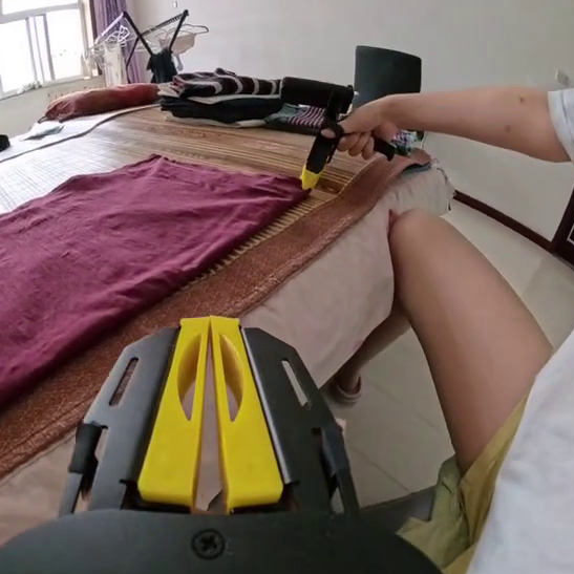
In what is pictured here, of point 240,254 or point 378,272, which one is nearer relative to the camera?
point 240,254

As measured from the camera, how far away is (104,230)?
0.50 metres

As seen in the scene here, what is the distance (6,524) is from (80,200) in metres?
0.70

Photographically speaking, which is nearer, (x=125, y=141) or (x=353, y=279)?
(x=353, y=279)

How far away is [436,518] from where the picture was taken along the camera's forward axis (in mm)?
505

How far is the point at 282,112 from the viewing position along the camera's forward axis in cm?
139.3

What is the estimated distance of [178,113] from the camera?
1.30m

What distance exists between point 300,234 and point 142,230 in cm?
31.1

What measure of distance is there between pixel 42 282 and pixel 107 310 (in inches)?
6.34

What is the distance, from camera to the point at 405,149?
114.3cm

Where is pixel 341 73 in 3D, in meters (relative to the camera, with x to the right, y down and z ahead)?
(0.859, -2.728, 3.371)

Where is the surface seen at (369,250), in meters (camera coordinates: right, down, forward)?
(0.196, -0.087, 0.697)

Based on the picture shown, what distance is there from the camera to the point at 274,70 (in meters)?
3.74

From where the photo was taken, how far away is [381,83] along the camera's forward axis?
8.688 ft

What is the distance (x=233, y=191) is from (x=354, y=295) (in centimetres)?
35.8

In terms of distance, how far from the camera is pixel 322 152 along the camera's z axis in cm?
65.1

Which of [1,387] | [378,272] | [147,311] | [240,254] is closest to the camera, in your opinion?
[1,387]

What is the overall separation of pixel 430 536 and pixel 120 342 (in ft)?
2.37

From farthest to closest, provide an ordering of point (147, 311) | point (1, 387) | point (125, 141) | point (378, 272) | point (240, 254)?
point (125, 141) > point (378, 272) > point (240, 254) > point (147, 311) > point (1, 387)

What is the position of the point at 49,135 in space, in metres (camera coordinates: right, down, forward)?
(-1.399, -1.024, 1.332)

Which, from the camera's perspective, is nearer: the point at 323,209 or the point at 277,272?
the point at 277,272

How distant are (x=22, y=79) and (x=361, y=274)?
21.703 feet

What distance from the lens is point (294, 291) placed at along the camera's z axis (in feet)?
1.66
